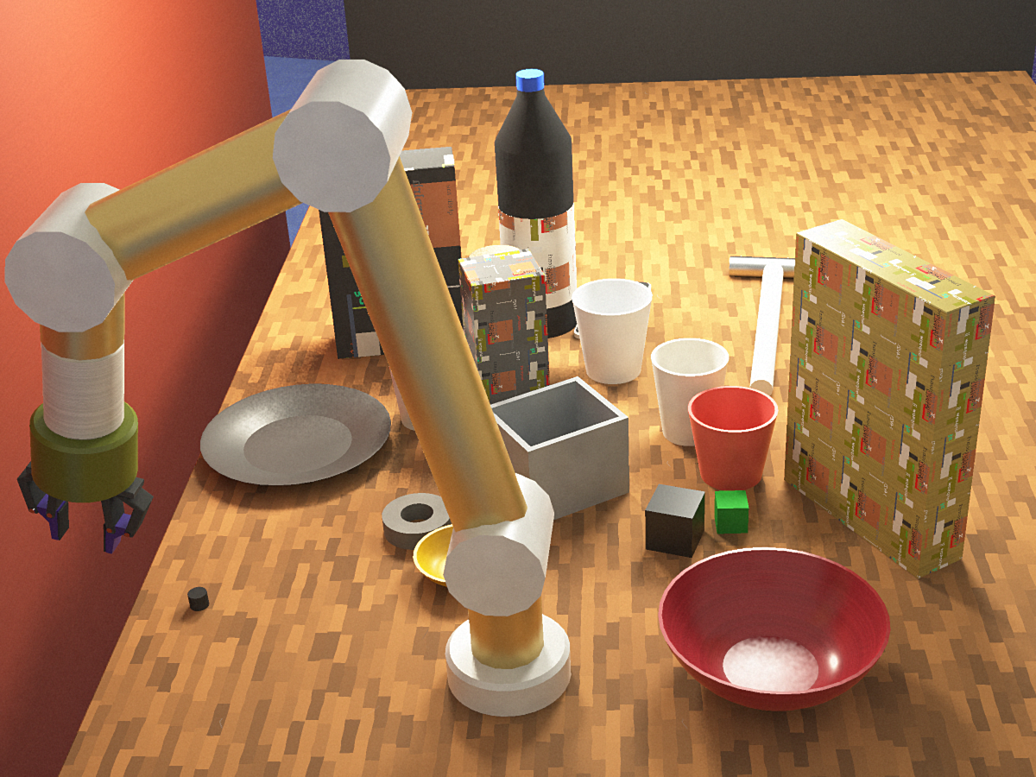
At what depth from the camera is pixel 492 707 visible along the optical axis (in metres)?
1.192

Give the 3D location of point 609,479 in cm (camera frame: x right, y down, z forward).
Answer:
(8.9, 8.9, 144.7)

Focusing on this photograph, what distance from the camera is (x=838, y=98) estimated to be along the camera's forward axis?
241.5 centimetres

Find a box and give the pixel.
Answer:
(886, 392)

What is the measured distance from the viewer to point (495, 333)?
1.484 meters

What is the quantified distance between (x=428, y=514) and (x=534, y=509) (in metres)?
0.296

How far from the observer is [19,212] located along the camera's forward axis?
151.7 cm

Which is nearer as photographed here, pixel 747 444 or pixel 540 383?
pixel 747 444

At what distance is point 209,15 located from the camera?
7.321 feet

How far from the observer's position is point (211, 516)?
57.82 inches

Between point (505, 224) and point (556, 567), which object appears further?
point (505, 224)

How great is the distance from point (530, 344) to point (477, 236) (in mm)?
545

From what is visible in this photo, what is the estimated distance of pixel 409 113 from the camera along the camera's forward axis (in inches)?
40.69

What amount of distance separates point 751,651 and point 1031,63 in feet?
5.244

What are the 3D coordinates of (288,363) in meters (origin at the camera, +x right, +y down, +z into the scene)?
(-0.270, -0.030, 1.734)

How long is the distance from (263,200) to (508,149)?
676mm

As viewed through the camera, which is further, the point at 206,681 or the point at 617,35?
the point at 617,35

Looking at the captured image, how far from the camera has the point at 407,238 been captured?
1.021m
